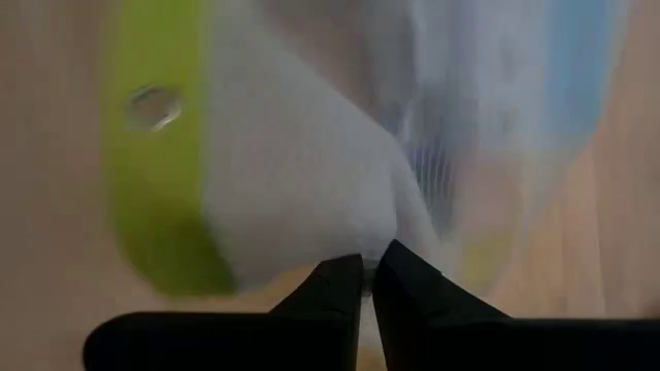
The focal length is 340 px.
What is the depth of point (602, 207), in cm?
27.2
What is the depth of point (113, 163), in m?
0.139
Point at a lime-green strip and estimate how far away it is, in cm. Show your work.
Location: (155, 164)
Opposite edges: (105, 154), (201, 144)
Apparent span = √((201 − 105)² + (154 − 144)²) = 97 px
Actual span ≈ 3.9 cm
Distance = focal length × actual span / apparent span = 340 × 3.9 / 97 = 13.7 cm
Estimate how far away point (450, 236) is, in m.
0.209
